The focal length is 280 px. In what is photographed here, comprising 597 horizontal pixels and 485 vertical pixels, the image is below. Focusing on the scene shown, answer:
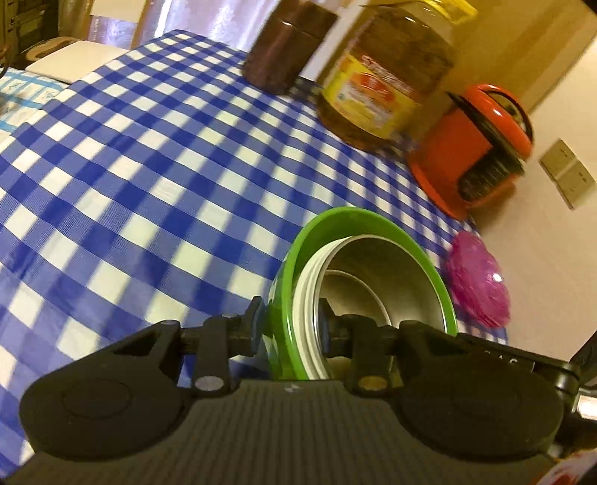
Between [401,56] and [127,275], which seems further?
[401,56]

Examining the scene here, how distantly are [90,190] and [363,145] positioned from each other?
1.446 ft

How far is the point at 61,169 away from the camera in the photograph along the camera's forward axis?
0.668ft

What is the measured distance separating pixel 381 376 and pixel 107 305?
0.201m

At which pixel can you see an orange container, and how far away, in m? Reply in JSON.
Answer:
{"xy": [470, 149], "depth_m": 0.424}

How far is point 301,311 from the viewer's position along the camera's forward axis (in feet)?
0.403

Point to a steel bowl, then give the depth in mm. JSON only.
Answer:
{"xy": [377, 276], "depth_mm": 191}

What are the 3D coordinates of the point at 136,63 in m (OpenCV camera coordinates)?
(-0.256, -0.283, 0.341)

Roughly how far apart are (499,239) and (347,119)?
460 mm

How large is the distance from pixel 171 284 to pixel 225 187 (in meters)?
0.128

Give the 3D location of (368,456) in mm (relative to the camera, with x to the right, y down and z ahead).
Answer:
(14, 41, 38)

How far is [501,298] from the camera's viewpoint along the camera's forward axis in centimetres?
38.1

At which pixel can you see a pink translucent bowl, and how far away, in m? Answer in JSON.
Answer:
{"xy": [480, 280], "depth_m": 0.375}

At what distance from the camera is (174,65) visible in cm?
38.4

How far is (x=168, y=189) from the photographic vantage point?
0.260 metres

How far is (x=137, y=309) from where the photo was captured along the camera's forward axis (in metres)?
0.188

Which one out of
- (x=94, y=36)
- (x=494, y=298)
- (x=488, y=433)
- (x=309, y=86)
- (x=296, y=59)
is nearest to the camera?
(x=488, y=433)

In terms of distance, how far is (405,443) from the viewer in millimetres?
40

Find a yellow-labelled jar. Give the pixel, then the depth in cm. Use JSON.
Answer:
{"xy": [384, 82], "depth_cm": 37.7}

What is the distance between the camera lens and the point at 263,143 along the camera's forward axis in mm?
372

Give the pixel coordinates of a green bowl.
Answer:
(287, 269)

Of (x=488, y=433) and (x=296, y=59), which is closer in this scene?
(x=488, y=433)

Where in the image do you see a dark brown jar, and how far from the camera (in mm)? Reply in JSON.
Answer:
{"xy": [284, 52], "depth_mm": 414}
